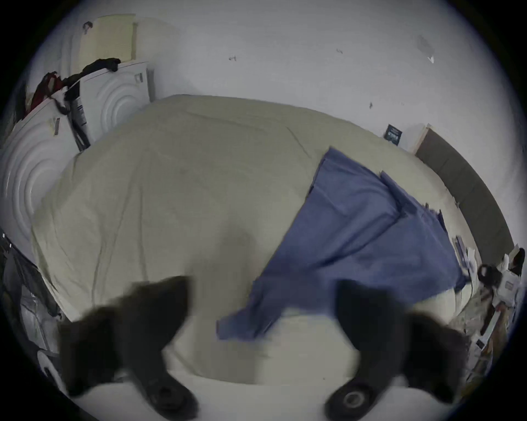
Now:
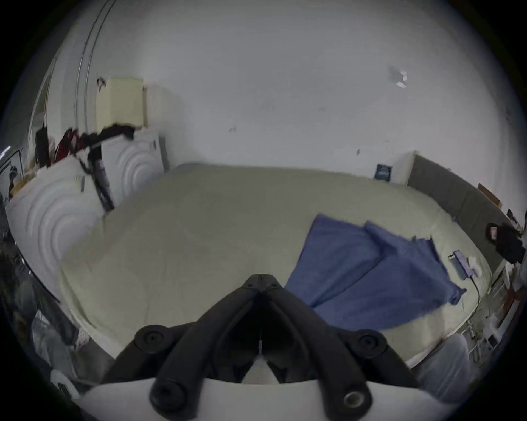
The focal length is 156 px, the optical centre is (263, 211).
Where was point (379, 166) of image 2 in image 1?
[390, 127]
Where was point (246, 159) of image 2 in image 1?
[244, 92]
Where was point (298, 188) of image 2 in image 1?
[304, 123]
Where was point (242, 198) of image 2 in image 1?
[236, 122]
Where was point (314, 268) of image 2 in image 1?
[326, 210]
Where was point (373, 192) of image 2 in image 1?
[384, 149]
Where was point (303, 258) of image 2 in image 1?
[313, 195]
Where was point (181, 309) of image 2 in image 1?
[137, 257]
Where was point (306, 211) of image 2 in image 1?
[314, 145]
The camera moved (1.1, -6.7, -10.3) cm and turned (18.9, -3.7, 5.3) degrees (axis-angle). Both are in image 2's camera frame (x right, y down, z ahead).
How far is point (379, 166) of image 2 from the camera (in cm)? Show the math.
Same point in image 1: (390, 127)
Lens distortion: too large to triangulate
Estimated depth ≈ 106.4 cm
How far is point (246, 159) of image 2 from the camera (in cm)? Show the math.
Same point in image 1: (244, 92)
Lens distortion: too large to triangulate
Estimated depth ≈ 114.8 cm
